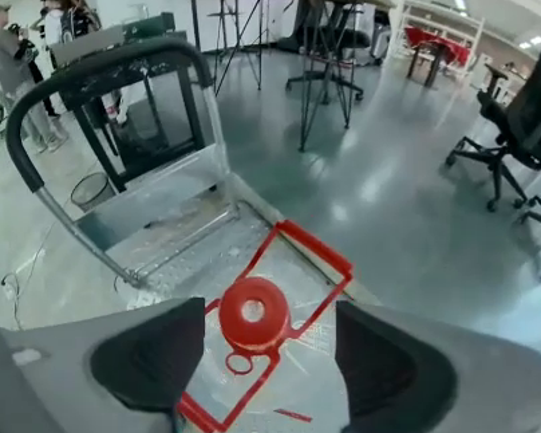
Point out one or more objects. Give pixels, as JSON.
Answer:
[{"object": "red cap", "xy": [253, 314]}, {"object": "red frame handle", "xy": [311, 245]}]

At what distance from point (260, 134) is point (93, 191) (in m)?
0.970

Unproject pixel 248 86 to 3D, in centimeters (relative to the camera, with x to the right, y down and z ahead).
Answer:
(-17.5, -101.9, 139.8)

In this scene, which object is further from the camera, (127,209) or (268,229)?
(268,229)

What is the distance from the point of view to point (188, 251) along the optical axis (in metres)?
0.750

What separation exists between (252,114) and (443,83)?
12.485ft

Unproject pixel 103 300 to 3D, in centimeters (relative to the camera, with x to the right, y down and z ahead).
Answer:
(-75.7, 39.9, 74.1)

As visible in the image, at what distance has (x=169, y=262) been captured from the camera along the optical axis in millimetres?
721

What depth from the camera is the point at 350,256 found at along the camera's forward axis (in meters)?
0.651

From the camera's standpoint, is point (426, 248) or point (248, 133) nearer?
point (426, 248)

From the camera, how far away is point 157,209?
0.602 m

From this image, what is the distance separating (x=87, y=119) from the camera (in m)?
0.559

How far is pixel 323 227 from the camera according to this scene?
70.9 centimetres

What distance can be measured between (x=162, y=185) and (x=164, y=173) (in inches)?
1.61

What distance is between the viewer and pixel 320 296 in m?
0.673

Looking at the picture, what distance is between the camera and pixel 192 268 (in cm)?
70.9

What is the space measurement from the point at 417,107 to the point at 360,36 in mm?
845
